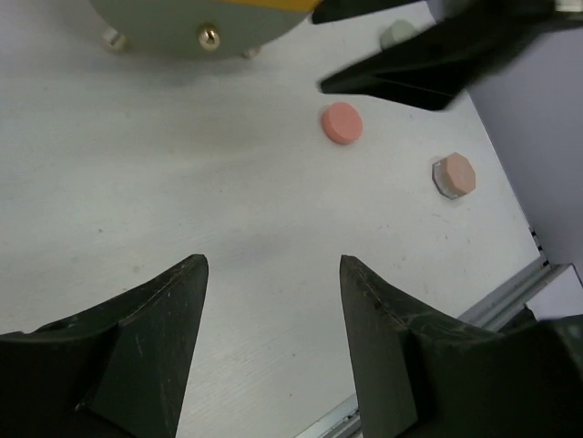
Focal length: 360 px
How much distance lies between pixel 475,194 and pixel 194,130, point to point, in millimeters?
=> 466 millimeters
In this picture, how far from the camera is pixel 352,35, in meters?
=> 0.546 meters
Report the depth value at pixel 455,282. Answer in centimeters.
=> 51.0 centimeters
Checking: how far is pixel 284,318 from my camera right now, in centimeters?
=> 37.1 centimeters
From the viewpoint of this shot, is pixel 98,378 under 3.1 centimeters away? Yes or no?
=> no
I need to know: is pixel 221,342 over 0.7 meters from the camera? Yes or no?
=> no
